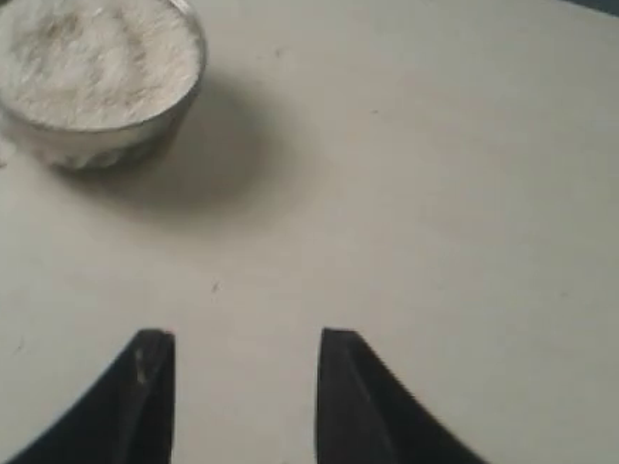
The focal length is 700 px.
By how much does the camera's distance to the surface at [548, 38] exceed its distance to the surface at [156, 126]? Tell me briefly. Just about 0.234 meters.
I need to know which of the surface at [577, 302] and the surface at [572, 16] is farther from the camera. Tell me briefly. Looks like the surface at [572, 16].
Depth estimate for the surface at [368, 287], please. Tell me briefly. About 0.429 meters from the camera.
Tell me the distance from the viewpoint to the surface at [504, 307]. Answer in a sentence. It's about 0.446 meters away.
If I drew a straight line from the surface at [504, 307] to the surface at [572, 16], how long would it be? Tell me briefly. Around 0.333 meters, point to point.
